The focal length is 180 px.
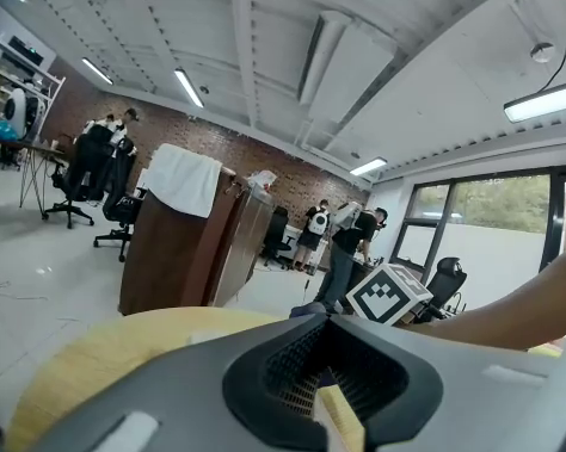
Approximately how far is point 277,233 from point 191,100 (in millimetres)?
3895

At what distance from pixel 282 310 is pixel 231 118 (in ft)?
14.380

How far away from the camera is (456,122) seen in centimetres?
144.5

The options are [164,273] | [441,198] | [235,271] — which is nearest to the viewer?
[164,273]

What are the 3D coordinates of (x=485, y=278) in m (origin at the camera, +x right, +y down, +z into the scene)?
(2.475, 0.676, 1.313)

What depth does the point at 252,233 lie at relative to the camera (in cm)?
140.5

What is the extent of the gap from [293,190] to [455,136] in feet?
11.202

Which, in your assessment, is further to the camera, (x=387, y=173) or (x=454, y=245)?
(x=387, y=173)

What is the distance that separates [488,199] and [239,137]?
508.6 cm

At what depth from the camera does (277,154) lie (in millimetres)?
4260

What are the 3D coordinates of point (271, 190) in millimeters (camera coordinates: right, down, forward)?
(-277, -843, 4258)

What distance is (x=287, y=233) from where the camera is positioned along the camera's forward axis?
3890mm

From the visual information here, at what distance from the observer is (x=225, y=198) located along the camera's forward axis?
82.2cm

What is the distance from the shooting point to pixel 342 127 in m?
2.845

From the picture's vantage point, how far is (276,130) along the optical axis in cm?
417.2

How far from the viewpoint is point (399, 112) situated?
193.1 cm

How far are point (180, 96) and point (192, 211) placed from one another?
16.168ft

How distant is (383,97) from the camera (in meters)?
1.824

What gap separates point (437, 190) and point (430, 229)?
0.795 m

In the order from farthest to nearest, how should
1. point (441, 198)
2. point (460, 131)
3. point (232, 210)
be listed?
point (441, 198) > point (460, 131) > point (232, 210)

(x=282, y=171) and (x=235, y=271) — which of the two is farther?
(x=282, y=171)

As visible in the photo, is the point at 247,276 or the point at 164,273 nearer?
the point at 164,273

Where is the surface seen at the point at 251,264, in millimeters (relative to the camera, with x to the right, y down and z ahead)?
(-315, 372, 1772)
